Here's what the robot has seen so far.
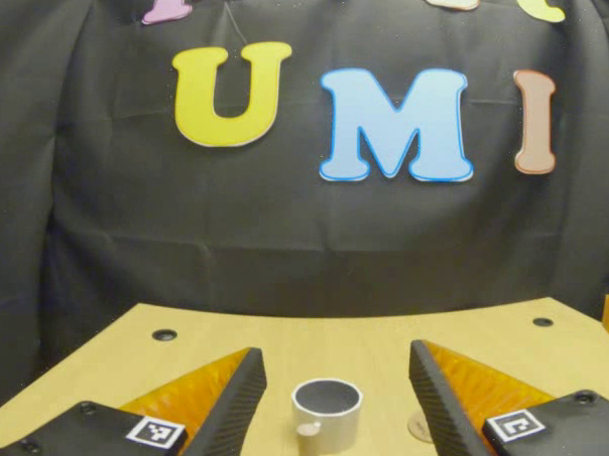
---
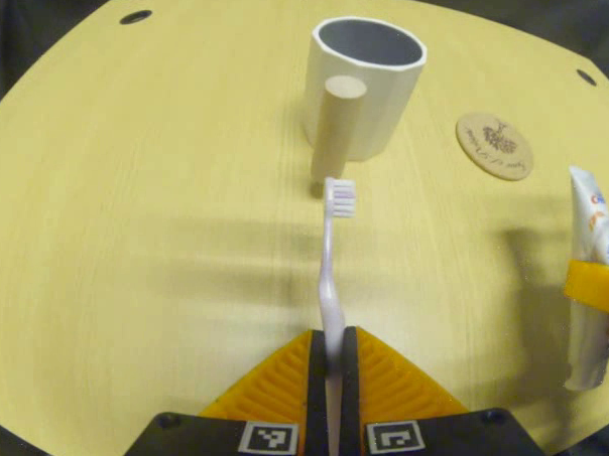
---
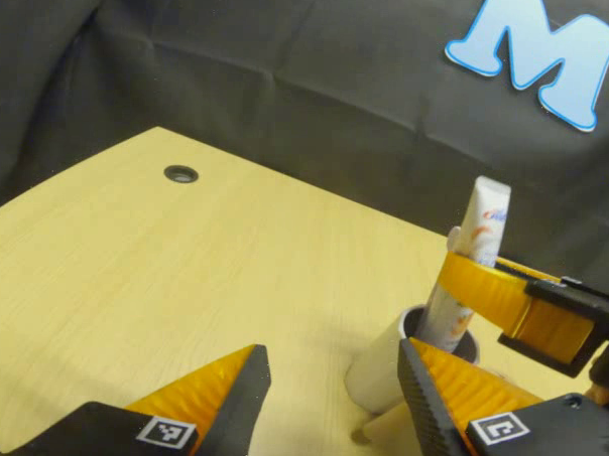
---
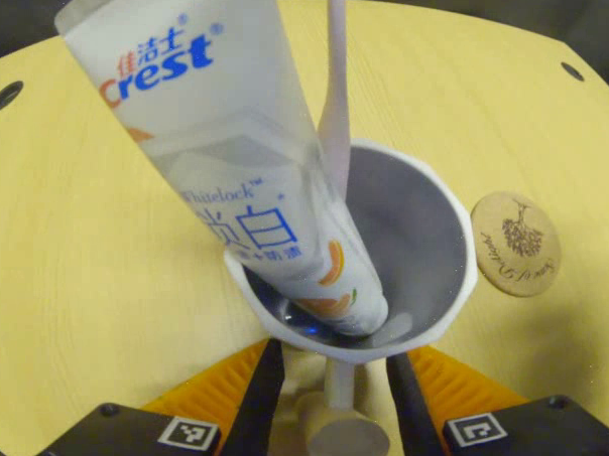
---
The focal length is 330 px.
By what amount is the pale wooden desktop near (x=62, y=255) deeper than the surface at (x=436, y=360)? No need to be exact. Around 0.06 m deeper.
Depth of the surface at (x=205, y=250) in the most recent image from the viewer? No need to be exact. Approximately 0.19 m.
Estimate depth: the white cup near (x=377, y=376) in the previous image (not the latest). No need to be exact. Its depth is about 0.26 m.
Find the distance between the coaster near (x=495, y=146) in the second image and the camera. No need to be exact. Roughly 0.27 m from the viewpoint.
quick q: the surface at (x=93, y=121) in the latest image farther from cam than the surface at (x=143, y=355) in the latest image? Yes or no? Yes.
